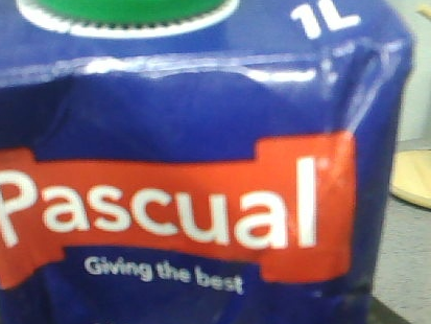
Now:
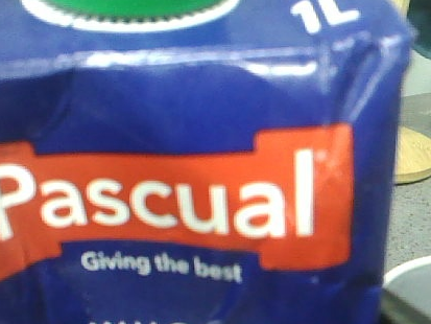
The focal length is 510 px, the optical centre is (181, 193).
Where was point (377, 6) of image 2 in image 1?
on the gripper
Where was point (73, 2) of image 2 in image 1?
moved
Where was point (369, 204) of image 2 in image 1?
on the gripper
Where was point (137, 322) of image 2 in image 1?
moved
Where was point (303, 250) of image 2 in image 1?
moved
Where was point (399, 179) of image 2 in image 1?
out of view
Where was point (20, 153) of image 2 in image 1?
moved
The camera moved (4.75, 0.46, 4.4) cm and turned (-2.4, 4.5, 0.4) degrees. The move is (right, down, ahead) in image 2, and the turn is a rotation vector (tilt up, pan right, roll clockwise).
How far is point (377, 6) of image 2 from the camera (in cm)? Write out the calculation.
Same point in image 1: it moves with the camera, so can't triangulate
Depth ≈ 6.5 cm
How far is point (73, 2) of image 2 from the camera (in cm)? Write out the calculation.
Same point in image 1: it moved, so can't triangulate
Depth ≈ 6.5 cm
